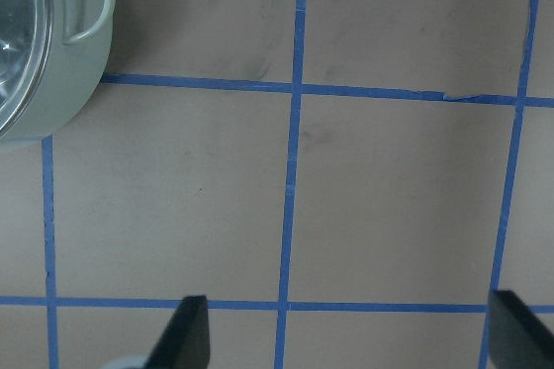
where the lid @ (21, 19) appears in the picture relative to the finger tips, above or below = above
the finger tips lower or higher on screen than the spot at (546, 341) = higher
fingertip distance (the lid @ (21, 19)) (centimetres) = 38.2
